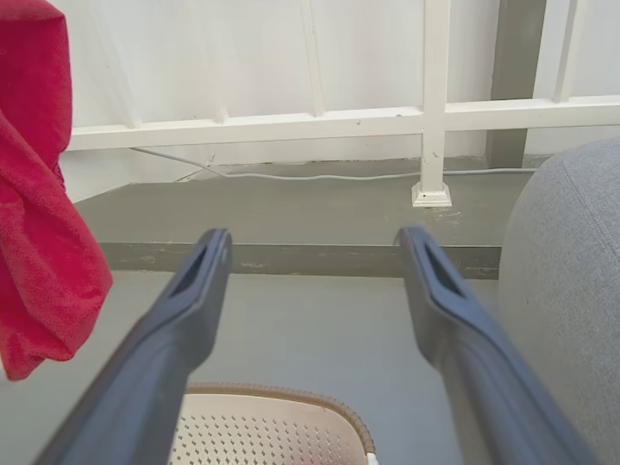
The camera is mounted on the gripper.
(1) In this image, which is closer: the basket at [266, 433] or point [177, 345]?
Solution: Pretty sure it's point [177, 345].
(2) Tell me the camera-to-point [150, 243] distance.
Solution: Its depth is about 81.5 cm.
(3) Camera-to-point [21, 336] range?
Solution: 16.1 cm.
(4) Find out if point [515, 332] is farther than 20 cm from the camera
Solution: yep
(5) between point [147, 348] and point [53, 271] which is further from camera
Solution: Point [53, 271] sits farther back.
